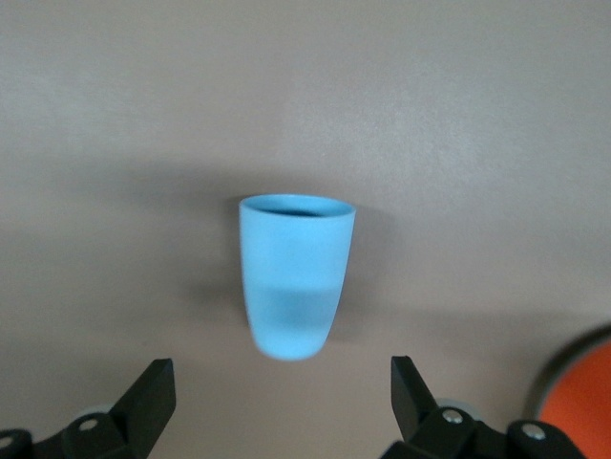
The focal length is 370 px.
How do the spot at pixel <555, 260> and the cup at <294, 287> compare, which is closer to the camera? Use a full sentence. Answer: Comparing how far the spot at pixel <555, 260> and the cup at <294, 287> are from the camera, the nearer is the cup at <294, 287>.
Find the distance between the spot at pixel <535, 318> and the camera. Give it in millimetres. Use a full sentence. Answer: In camera coordinates, the spot at pixel <535, 318> has a depth of 290mm.
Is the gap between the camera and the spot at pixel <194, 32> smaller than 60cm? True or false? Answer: true
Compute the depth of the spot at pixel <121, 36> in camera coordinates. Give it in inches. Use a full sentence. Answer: Along the camera's viewing axis, the spot at pixel <121, 36> is 10.4in out.
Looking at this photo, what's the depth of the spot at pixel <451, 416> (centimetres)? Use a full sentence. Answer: The spot at pixel <451, 416> has a depth from the camera of 10.4cm.
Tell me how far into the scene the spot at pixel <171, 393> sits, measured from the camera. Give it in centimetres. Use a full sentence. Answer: The distance between the lens and the spot at pixel <171, 393> is 14.7cm.
